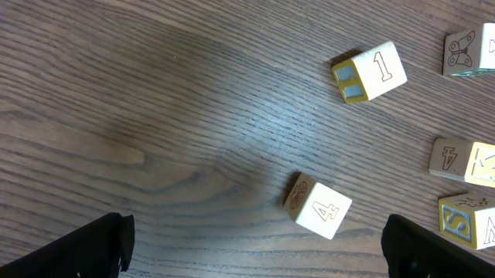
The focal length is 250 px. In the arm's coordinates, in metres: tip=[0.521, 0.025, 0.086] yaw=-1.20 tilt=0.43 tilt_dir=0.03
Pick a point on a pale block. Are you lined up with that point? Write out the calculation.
Pale block: pixel (317, 205)
Spot straight below the gripper: (228, 180)
Gap right in the image ≈ 0.055 m
Gap up in the image ≈ -0.012 m
Image right, in the arm's axes = (cos(yaw), sin(yaw)) = (cos(-1.20), sin(-1.20)) = (0.362, -0.932)
Image up, in the arm's axes = (-sin(yaw), cos(yaw)) = (0.932, 0.362)
Move = gap right × image right + gap up × image up = 0.055 × (0.362, -0.932) + (-0.012) × (0.932, 0.362) = (0.009, -0.056) m
New position = tip + move = (0.521, 0.025) + (0.009, -0.056) = (0.530, -0.031) m
Distance to move = √(0.009² + (-0.056)²) = 0.057 m
Lined up (within 0.02 m)? 0.057 ≥ 0.02, so no
